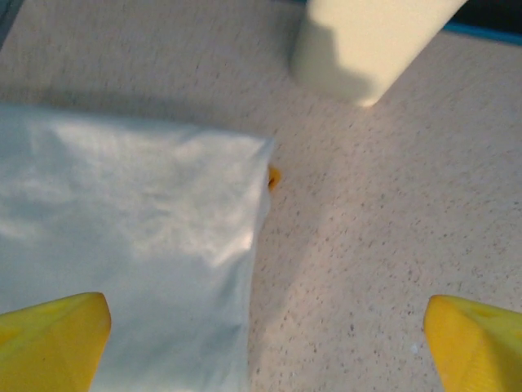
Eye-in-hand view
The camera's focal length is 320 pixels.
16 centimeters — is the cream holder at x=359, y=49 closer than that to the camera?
no
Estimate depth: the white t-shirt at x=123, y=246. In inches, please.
approximately 8.4 inches
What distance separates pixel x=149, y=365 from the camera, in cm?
approximately 19.3 centimeters
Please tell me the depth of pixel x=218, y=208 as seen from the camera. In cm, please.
approximately 22.1 centimeters
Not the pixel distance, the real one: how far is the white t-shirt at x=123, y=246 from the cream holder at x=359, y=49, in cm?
approximately 27.6 centimeters
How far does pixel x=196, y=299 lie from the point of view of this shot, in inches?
approximately 8.3 inches
